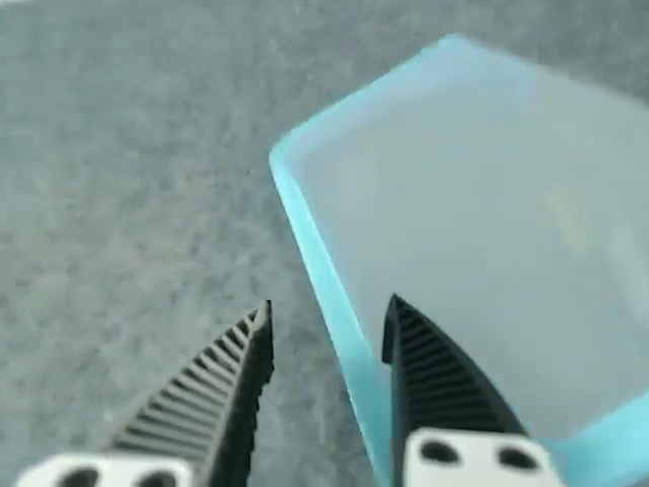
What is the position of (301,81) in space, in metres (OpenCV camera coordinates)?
(-0.015, -0.103, 0.294)

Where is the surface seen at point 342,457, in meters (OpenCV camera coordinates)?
(0.008, 0.090, 0.194)

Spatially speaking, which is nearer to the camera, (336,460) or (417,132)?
(336,460)

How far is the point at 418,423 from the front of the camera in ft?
0.26

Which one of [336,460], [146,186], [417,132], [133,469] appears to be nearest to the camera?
[133,469]

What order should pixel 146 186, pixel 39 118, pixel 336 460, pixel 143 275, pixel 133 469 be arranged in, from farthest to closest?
pixel 39 118 > pixel 146 186 > pixel 143 275 > pixel 336 460 > pixel 133 469

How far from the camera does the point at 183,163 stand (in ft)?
0.89

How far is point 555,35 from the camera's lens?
29.8 cm

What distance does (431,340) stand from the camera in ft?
0.34

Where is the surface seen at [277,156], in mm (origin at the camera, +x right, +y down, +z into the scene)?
(-27, -51, 265)

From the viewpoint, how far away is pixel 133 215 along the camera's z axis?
25.6 cm

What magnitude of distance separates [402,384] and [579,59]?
28.1 centimetres

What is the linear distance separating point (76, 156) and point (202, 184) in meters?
0.08

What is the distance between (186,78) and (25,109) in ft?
0.35

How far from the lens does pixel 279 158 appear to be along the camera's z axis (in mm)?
263

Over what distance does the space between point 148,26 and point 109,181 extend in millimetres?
133

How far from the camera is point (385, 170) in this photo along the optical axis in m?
0.21

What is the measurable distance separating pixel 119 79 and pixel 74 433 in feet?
0.72

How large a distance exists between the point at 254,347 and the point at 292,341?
11.2cm

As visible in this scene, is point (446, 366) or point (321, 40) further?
point (321, 40)

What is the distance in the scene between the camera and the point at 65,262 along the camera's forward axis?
24.5cm

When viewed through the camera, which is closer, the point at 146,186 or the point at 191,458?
the point at 191,458

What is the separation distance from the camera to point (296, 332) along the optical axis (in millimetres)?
219
